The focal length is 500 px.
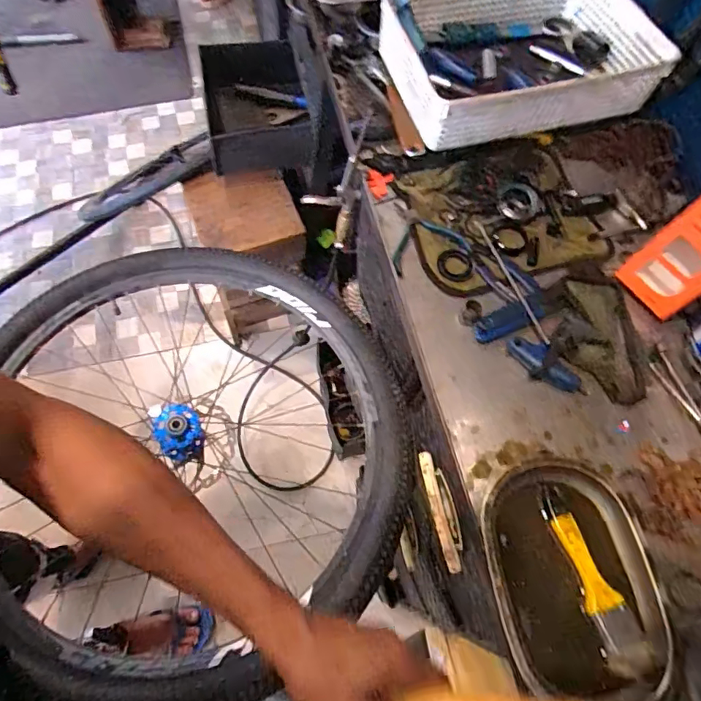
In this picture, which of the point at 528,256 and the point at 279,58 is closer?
the point at 528,256

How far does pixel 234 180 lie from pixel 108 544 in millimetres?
1033

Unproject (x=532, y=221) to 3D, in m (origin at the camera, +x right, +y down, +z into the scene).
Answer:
(0.239, -0.172, 0.678)

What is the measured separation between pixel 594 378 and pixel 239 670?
52.7 centimetres

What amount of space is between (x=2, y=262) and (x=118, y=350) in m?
0.495

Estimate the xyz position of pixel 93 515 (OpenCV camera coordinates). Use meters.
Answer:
(-0.192, 0.122, 0.360)

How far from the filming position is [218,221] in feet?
3.874

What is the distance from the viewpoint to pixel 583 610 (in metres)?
0.503

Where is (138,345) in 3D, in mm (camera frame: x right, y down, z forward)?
(-647, -17, 1464)

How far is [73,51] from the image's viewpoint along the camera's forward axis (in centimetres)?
187.0

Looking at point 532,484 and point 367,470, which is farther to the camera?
point 367,470

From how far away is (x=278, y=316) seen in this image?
1.495 meters

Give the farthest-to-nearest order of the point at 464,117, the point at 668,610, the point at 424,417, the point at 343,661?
the point at 424,417, the point at 464,117, the point at 668,610, the point at 343,661

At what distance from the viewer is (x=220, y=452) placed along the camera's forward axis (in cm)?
75.5

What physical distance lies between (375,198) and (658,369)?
1.308ft

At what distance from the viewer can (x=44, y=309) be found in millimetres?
754

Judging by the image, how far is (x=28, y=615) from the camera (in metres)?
0.596

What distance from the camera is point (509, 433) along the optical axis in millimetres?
571

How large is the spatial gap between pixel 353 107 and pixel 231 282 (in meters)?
0.347

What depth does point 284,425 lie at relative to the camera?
1411 mm

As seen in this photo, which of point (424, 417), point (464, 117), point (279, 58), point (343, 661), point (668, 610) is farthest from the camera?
point (279, 58)

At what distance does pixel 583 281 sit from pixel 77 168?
1722 millimetres
